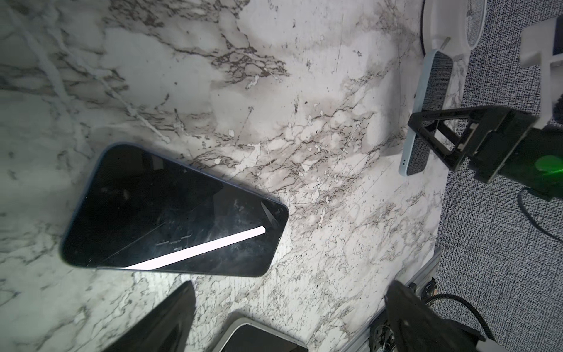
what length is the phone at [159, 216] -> 14.5 cm.
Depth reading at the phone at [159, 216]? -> 12.8 cm.
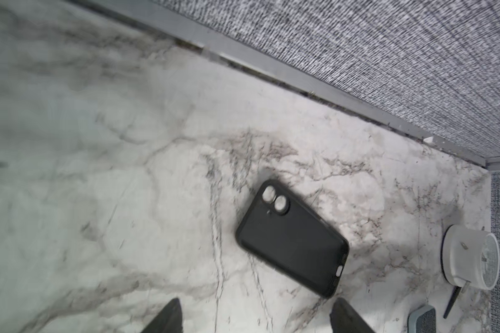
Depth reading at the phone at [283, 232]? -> 22.5 cm.
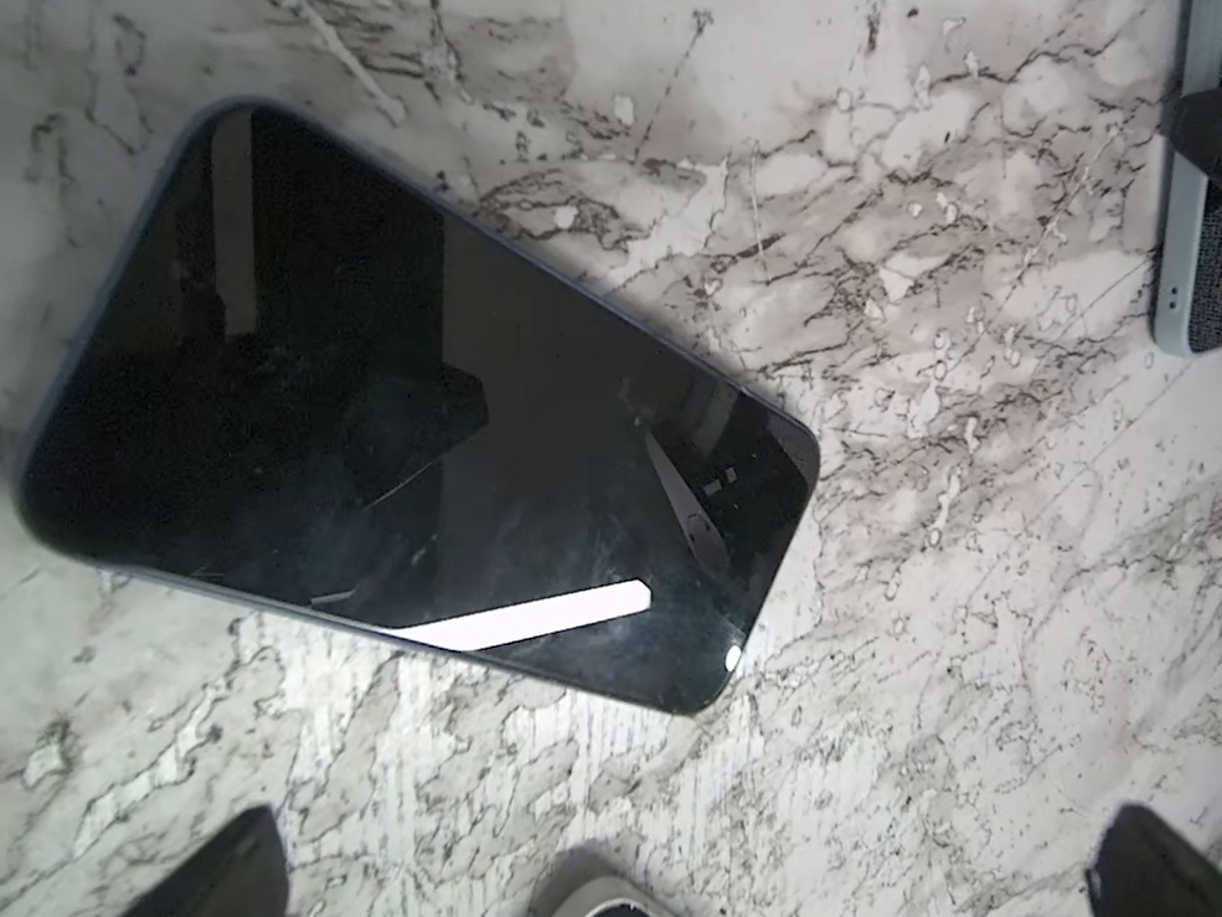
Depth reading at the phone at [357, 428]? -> 14.2 cm.
